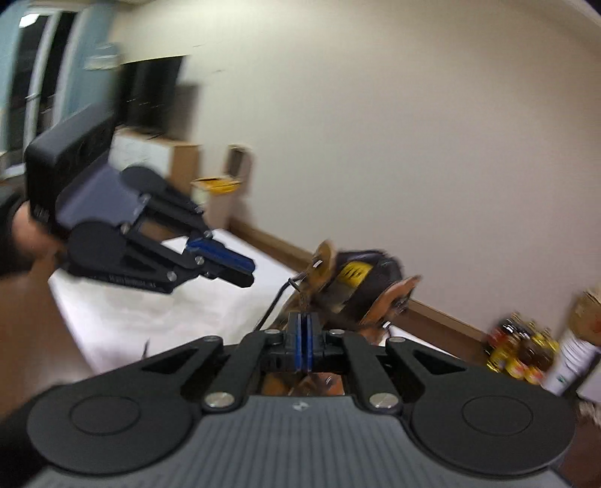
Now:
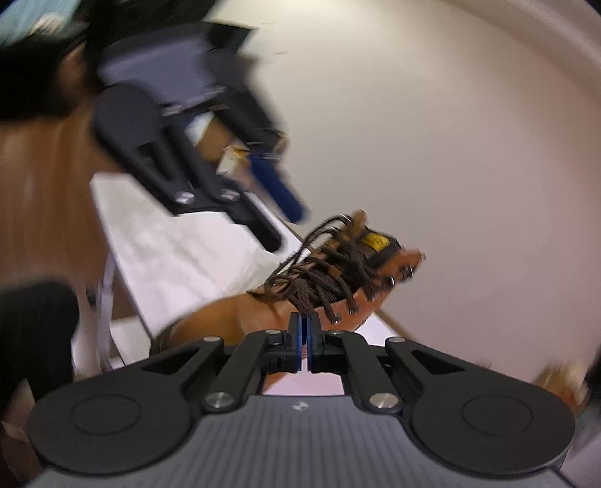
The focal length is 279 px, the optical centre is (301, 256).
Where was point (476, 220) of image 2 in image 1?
[464, 179]
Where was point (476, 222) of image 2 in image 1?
[466, 181]
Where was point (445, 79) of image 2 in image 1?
[393, 47]
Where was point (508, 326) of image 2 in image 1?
[525, 274]
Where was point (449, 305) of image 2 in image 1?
[462, 270]
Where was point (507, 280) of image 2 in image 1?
[512, 229]
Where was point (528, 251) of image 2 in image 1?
[525, 195]
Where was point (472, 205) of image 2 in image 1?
[457, 165]
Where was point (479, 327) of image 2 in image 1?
[497, 283]
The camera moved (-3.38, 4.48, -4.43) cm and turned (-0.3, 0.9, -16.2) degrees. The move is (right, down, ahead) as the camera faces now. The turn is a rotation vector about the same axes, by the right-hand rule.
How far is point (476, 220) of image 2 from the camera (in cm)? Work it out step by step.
In image 1: (464, 179)
Lens distortion: too large to triangulate
Depth by eye ≈ 145.6 cm
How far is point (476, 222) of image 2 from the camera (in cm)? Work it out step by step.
In image 1: (466, 181)
Lens distortion: too large to triangulate
Depth by eye ≈ 145.6 cm
